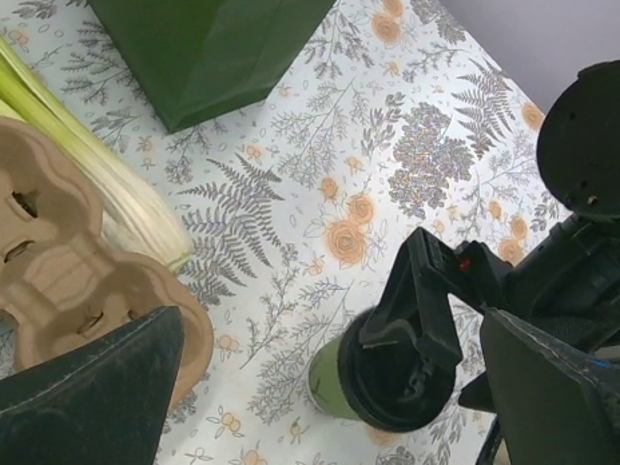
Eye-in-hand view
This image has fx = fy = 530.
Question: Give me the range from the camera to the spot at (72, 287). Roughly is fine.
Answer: Approx. 13in.

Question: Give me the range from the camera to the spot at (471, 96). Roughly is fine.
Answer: Approx. 26in.

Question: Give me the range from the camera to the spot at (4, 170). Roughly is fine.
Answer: Approx. 14in.

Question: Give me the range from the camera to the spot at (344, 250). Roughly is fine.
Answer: Approx. 20in.

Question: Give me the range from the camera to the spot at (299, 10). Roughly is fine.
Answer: Approx. 15in.

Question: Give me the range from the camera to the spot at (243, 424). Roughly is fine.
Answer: Approx. 16in.

